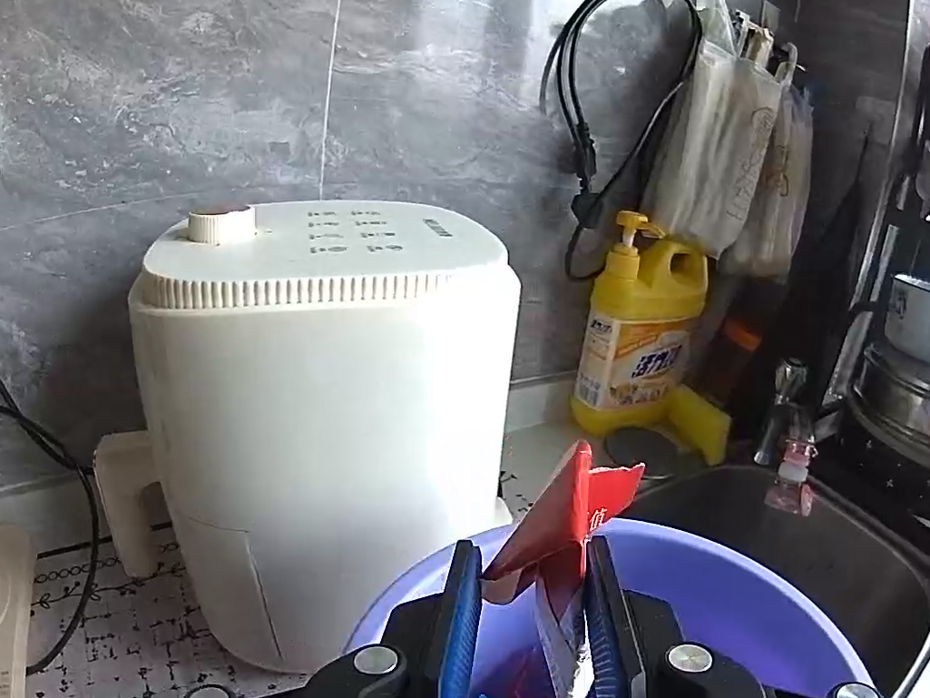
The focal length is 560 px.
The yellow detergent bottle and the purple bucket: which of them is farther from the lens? The yellow detergent bottle, it's more distant.
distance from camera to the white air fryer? The camera is 0.213 meters from the white air fryer.
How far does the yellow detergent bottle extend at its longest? It's about 0.218 meters long.
